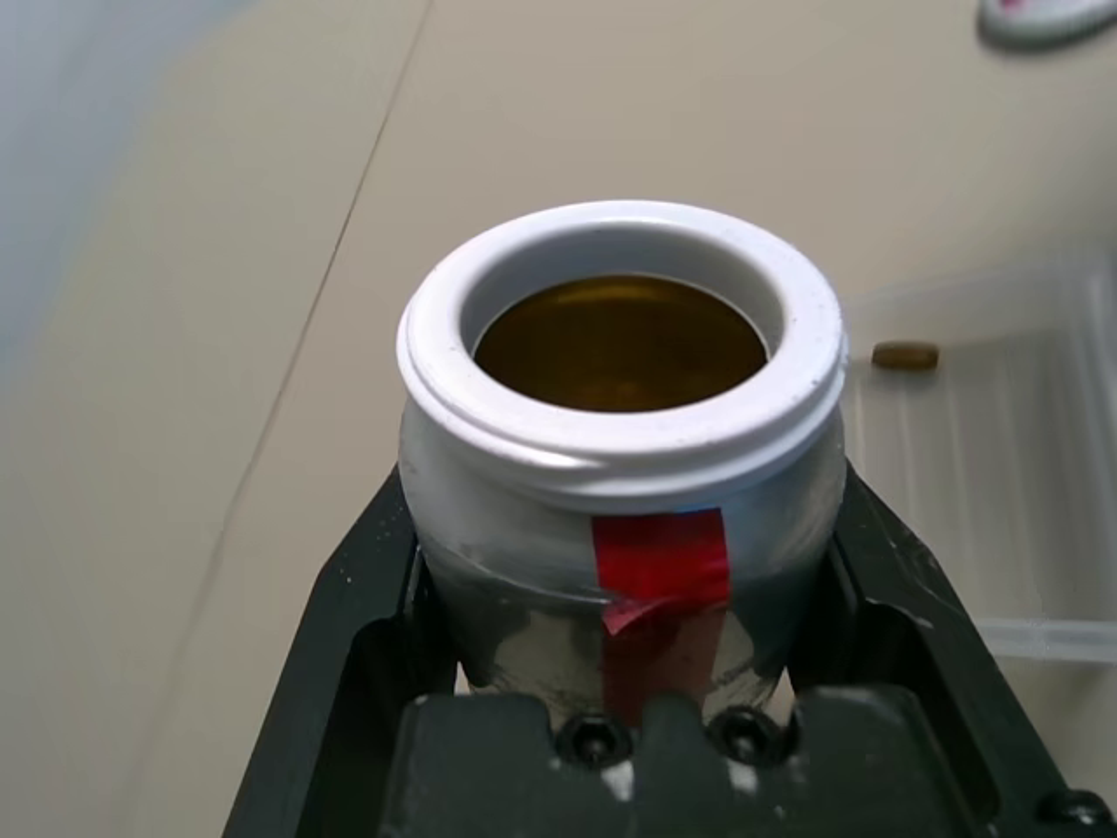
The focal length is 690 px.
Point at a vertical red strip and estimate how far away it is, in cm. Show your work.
Position in the image: (665, 563)
Edges: (604, 621), (723, 613)
Size in pixels = √((723 − 604)² + (621 − 613)²) = 119 px
Actual size ≈ 1.3 cm
Distance from the camera = focal length × actual size ÷ size in pixels = 690 × 1.3 ÷ 119 = 7.5 cm
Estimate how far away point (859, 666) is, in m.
0.080
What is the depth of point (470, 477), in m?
0.073
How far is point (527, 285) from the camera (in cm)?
9.0
